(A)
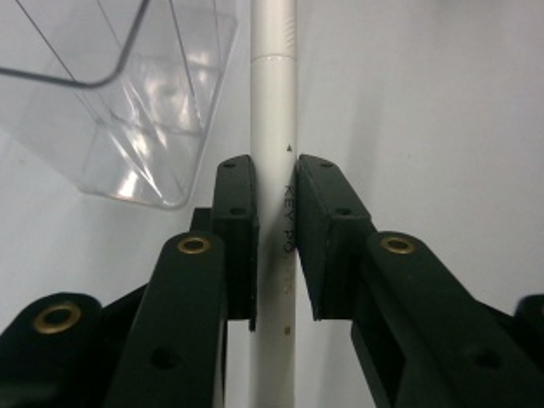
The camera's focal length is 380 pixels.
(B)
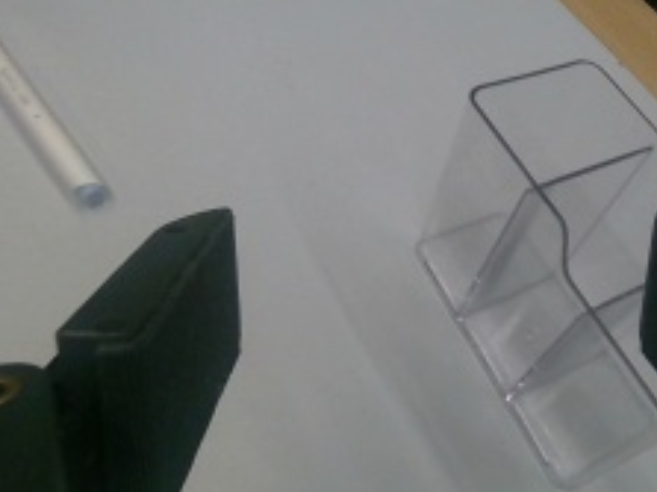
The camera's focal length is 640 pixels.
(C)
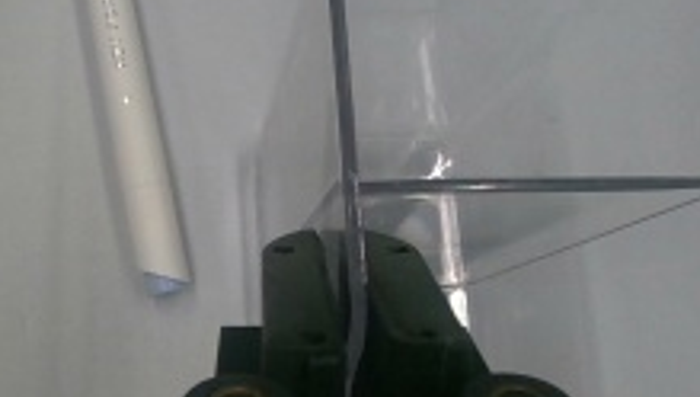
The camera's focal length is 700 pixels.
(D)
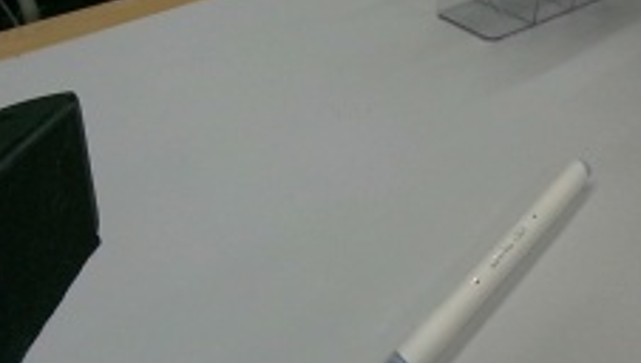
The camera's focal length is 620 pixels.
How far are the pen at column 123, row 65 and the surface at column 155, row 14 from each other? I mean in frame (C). 2.8 cm
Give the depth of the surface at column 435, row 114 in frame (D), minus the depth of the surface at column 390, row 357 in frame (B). 7.9 cm
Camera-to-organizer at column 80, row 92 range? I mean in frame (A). 9.4 cm
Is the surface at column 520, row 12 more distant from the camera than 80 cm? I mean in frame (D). no
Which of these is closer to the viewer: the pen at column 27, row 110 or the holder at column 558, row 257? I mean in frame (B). the holder
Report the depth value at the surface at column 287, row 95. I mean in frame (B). 34.9 cm
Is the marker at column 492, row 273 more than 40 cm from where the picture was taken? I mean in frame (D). no
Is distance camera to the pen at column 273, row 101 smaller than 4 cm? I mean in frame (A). no
